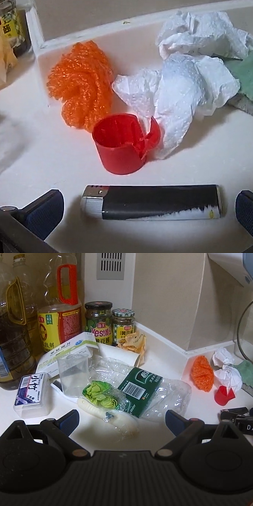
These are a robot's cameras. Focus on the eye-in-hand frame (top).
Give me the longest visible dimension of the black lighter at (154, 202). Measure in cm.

Maybe 8.1 cm.

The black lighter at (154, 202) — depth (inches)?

About 6.0 in.

